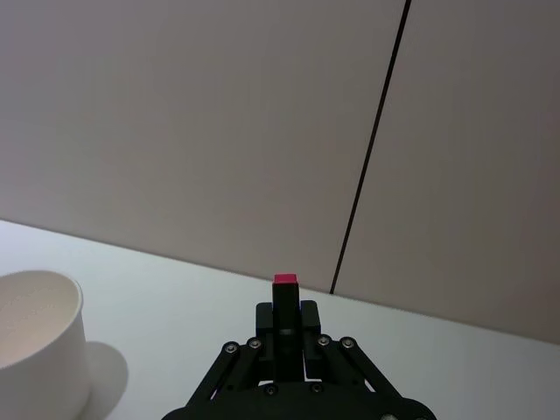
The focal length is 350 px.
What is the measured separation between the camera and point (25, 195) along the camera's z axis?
1.455 feet

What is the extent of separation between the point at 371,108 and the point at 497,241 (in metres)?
0.19

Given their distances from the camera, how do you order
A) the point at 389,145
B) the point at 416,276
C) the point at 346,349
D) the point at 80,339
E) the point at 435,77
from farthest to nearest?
the point at 416,276 → the point at 389,145 → the point at 435,77 → the point at 80,339 → the point at 346,349

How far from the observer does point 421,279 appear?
395 millimetres

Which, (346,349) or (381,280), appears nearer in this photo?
(346,349)

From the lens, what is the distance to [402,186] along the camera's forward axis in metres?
0.34

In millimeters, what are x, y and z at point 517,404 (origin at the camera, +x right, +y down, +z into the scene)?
(234, 190, 335)

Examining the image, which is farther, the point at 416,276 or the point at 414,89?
the point at 416,276

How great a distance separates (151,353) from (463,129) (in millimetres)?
357

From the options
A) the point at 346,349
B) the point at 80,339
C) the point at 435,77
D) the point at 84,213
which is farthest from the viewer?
the point at 84,213

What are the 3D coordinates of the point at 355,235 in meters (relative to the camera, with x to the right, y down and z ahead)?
(0.086, 0.028, 0.382)

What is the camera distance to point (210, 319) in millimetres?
376

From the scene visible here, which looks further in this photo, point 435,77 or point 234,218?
point 234,218

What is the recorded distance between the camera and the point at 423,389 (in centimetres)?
33.7

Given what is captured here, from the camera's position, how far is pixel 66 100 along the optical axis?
36.0cm

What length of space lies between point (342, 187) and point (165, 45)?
8.45 inches

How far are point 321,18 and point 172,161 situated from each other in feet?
0.68

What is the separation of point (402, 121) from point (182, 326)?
0.30m

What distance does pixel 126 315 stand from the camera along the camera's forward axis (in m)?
0.37

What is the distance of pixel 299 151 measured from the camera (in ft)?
1.12

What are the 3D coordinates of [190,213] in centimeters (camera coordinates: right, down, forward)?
(-10.5, 0.4, 41.1)

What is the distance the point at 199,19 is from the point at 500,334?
46.2 cm

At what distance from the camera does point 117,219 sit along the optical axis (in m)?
0.44
